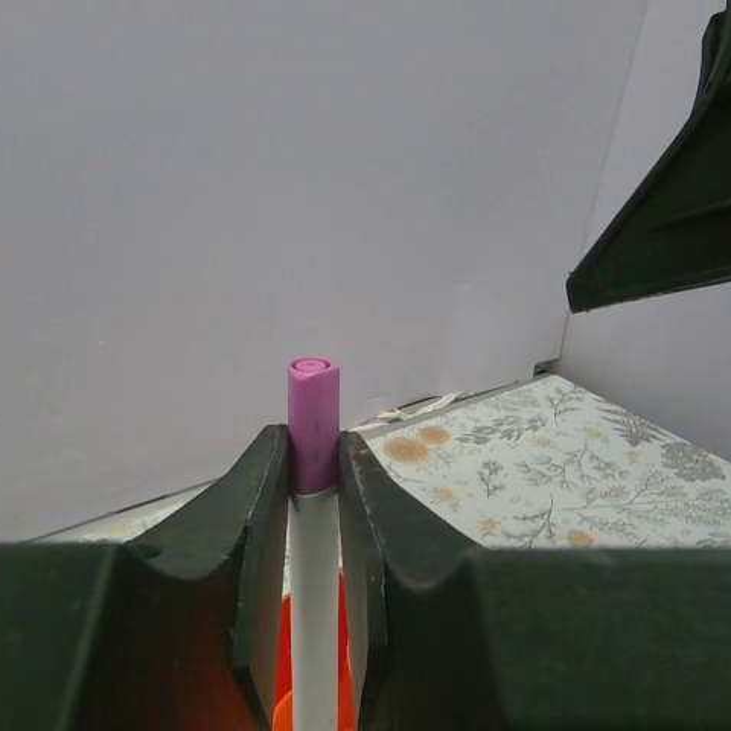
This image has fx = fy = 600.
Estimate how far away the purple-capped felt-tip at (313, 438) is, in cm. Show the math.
Actual span ≈ 3.2 cm
Edges: (313, 358), (313, 492)
Span in pixels = 492 - 358 = 134 px
Depth = focal length · actual span / span in pixels = 600 · 3.2 / 134 = 14.3 cm
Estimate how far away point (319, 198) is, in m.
0.482
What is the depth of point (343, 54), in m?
0.439
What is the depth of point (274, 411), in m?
0.545
